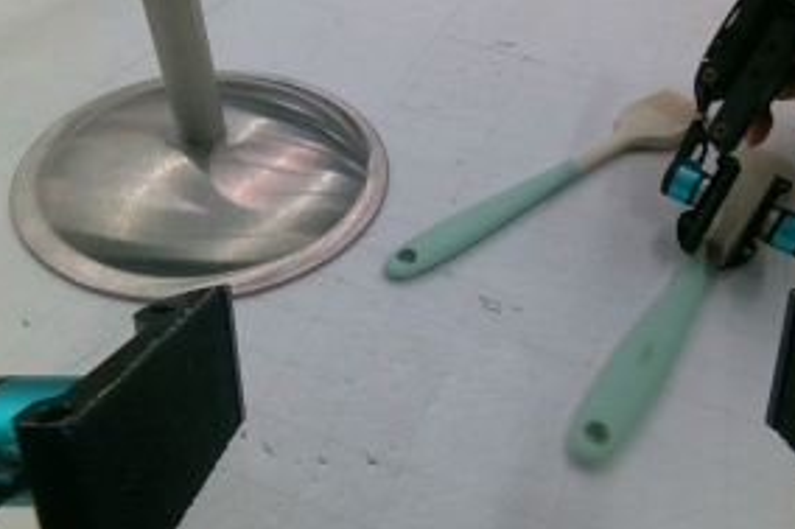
Input: Relative to where the mint-handled cream spatula seen at (653, 121) is in the frame, is the handle seen at (631, 376) up or down?
Output: Down
Input: Is the handle seen at (631, 376) wider than 4 cm across? True or false?
Output: False
Input: does moving the handle seen at (631, 376) to the mint-handled cream spatula seen at (653, 121) mean bringing it closer to the camera or farther from the camera?
Output: Farther
